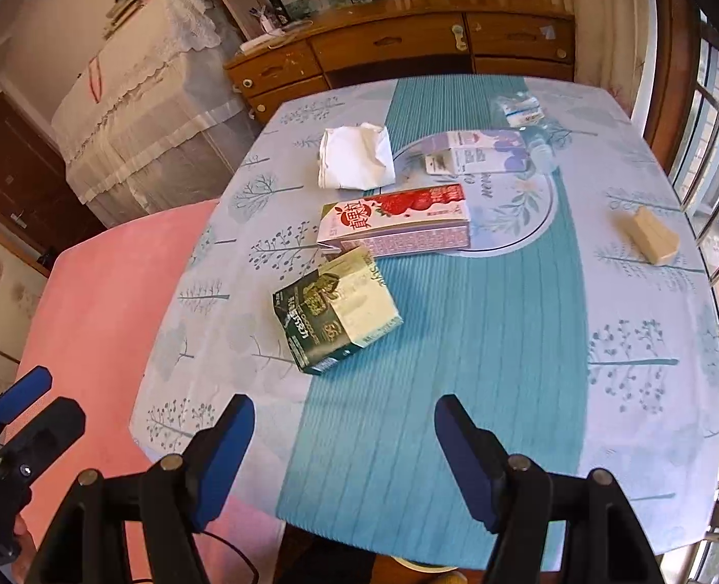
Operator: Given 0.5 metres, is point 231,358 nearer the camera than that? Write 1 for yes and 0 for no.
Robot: 1
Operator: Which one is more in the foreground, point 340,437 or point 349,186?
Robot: Point 340,437
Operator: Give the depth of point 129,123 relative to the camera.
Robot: 0.98 metres
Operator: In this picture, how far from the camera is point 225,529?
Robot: 0.35 metres
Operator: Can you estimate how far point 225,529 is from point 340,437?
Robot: 0.35 metres
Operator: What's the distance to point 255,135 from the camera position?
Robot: 1.20 metres
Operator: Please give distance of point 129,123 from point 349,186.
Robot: 1.37 metres
